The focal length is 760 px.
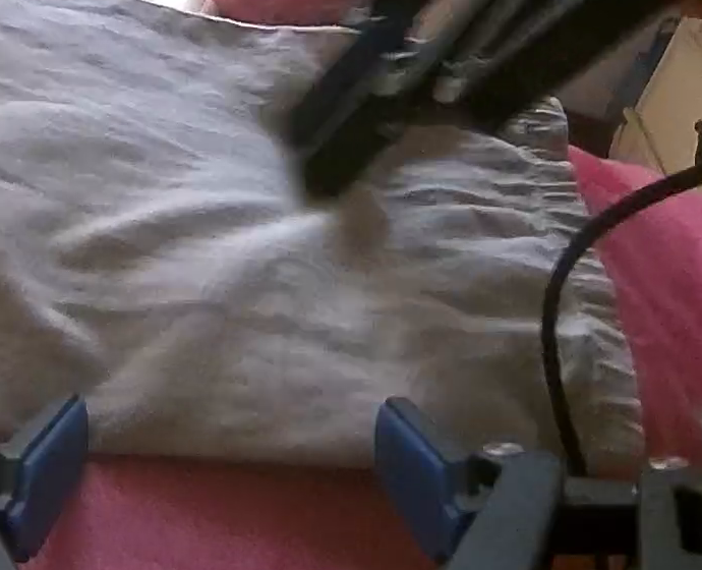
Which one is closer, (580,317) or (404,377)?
(404,377)

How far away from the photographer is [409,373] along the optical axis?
18.0cm

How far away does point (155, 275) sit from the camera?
0.571 feet

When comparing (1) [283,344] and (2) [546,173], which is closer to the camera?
(1) [283,344]

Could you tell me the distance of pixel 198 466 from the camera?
15.3cm

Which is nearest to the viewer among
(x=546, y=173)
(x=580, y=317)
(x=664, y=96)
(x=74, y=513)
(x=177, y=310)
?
(x=74, y=513)

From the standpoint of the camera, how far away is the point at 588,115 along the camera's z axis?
1.42 metres

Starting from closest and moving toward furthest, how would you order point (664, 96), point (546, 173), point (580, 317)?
point (580, 317)
point (546, 173)
point (664, 96)

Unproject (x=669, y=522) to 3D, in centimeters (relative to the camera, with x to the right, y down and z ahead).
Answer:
(3.8, 2.8, 8.1)

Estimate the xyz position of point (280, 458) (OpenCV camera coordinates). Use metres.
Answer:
(-0.014, 0.036, 0.156)

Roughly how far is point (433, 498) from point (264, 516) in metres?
0.05

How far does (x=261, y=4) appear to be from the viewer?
4.463 ft

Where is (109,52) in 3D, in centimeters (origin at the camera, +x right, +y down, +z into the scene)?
(-8.0, -7.8, 23.9)

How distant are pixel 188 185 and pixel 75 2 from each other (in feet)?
0.36

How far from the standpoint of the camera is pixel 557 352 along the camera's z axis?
7.89 inches

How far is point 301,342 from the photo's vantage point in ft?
0.57

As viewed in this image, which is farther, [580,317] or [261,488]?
[580,317]

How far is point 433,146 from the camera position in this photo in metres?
0.25

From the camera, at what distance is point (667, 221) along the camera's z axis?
30.5 centimetres

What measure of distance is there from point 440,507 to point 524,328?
0.11 meters

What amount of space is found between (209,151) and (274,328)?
0.07 meters

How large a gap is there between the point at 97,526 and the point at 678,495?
4.08 inches

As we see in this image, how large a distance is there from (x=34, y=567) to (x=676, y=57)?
4.004ft
